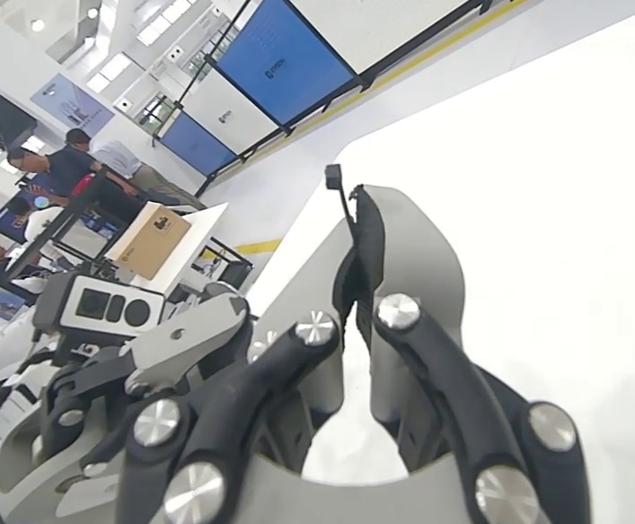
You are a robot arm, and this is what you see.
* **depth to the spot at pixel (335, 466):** 31 cm.
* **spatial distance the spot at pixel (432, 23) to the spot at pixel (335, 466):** 270 cm.
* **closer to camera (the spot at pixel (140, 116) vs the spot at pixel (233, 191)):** The spot at pixel (233, 191).
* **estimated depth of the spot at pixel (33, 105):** 416 cm.
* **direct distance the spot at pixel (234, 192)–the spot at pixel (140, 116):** 207 cm.
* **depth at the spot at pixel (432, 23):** 232 cm.
